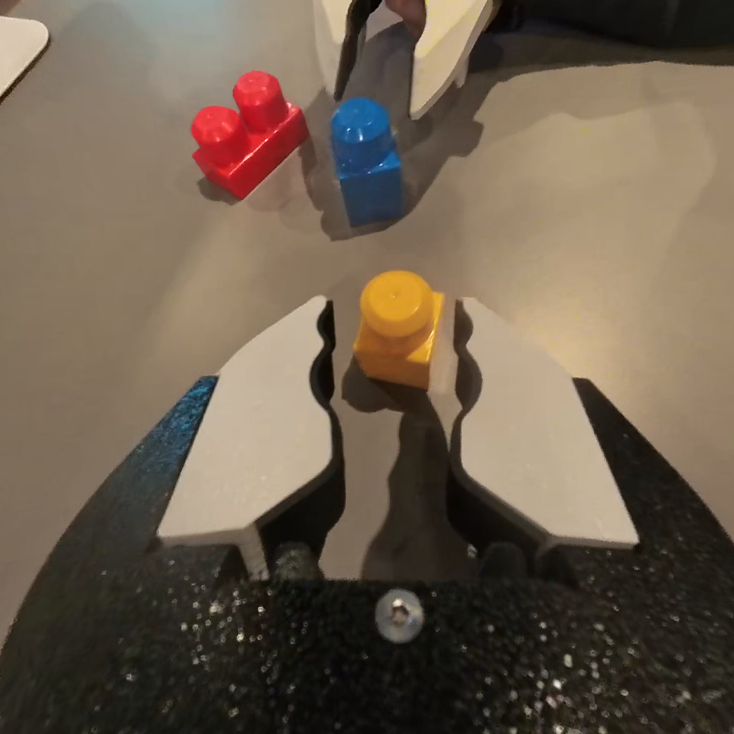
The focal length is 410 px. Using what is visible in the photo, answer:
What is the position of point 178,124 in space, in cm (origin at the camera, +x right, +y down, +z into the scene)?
(-12.4, -16.4, 26.8)

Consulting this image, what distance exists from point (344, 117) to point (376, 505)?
0.559 feet

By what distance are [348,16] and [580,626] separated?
21.6cm

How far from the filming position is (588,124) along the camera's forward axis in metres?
0.225

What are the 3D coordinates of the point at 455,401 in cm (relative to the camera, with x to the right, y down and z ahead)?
(4.2, 1.4, 18.8)

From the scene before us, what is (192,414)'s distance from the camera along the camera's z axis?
0.087 meters

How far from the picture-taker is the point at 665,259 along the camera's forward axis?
0.193 meters

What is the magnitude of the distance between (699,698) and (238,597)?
0.053 m

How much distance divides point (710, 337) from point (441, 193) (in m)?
0.152

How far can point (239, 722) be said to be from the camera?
0.152 feet

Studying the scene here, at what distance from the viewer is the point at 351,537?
0.177 metres

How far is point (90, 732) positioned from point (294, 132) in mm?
265

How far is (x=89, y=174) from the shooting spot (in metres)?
0.263

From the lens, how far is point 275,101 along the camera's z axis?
0.219 meters

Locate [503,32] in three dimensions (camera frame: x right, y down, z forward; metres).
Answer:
(0.096, -0.235, 0.258)

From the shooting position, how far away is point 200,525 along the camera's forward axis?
68mm

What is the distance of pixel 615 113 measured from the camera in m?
0.225
